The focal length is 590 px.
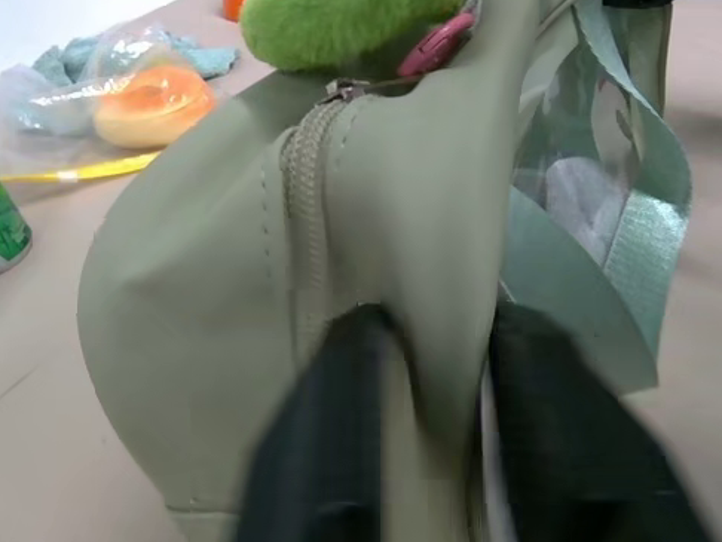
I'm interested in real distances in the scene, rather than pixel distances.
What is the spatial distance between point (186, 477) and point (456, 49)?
0.358 ft

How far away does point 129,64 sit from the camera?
0.431 m

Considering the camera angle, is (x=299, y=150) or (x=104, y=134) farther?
(x=104, y=134)

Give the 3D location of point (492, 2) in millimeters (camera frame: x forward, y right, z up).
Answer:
(141, 31, 64)

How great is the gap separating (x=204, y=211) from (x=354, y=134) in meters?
0.033

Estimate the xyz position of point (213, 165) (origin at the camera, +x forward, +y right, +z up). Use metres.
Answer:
(0.119, -0.029, 0.021)

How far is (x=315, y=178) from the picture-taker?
99 millimetres

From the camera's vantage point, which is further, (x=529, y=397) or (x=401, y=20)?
(x=401, y=20)

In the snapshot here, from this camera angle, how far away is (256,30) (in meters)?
0.120

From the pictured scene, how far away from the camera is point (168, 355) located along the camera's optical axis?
0.116m

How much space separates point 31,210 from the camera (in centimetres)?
41.7

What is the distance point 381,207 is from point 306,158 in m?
0.017

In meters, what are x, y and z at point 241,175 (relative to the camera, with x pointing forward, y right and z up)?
(0.112, -0.022, 0.018)

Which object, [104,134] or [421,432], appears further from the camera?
[104,134]

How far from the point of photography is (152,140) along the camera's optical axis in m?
0.420

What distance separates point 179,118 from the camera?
16.46 inches

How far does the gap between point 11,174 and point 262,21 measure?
1.203 ft

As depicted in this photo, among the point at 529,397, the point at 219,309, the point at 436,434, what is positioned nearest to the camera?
the point at 529,397

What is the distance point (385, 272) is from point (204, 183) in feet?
0.149

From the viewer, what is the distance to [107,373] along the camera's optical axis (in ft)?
0.392

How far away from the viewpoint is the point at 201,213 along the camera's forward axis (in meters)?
0.113

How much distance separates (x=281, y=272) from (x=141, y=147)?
362 mm

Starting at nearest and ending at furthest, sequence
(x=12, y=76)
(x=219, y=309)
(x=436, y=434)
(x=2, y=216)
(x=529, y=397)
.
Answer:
(x=529, y=397) → (x=436, y=434) → (x=219, y=309) → (x=2, y=216) → (x=12, y=76)
